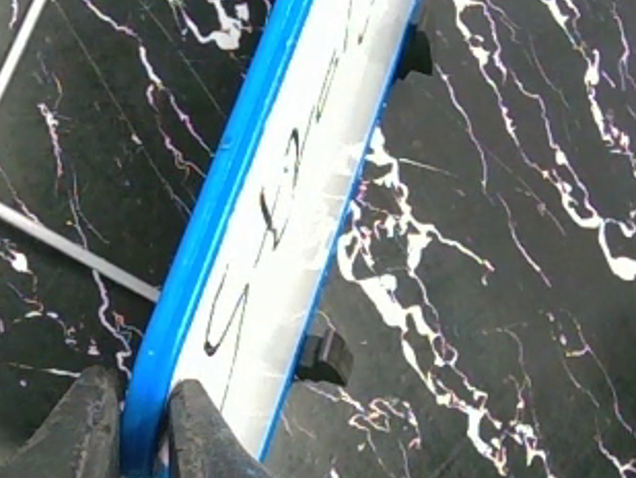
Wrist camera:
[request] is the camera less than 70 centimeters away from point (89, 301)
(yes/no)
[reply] yes
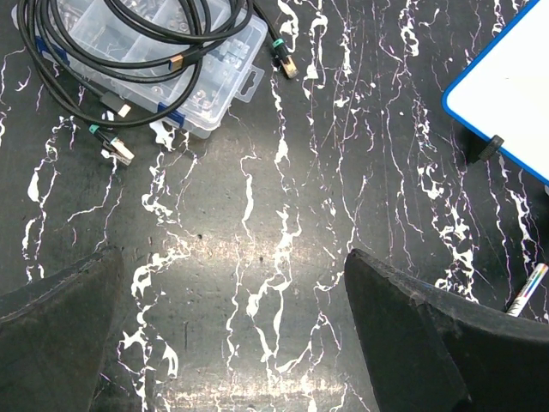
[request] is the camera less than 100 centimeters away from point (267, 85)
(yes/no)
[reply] yes
